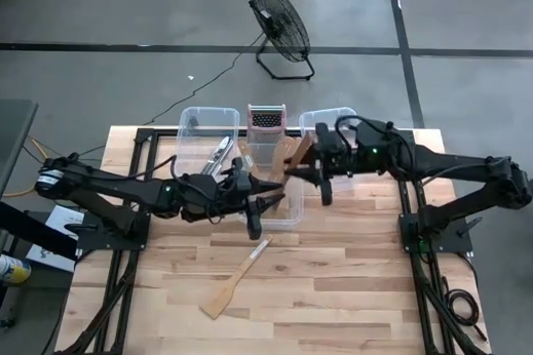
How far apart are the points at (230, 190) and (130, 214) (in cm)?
43.2
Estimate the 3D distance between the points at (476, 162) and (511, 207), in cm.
15.0
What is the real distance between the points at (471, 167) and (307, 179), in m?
0.325
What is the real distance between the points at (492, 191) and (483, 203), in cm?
3.8
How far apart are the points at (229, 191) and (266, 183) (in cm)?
9.9
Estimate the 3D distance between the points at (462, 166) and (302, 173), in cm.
31.7
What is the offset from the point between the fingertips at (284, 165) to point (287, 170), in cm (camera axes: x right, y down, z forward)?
0.4, 1.2, -0.9
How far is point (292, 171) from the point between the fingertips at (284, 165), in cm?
2.4
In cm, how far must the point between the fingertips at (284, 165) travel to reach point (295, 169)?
3.1
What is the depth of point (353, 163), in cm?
66.2
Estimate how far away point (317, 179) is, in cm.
67.7
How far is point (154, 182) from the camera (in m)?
0.657
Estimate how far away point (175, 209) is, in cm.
62.0
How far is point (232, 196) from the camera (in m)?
0.632
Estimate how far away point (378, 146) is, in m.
0.592
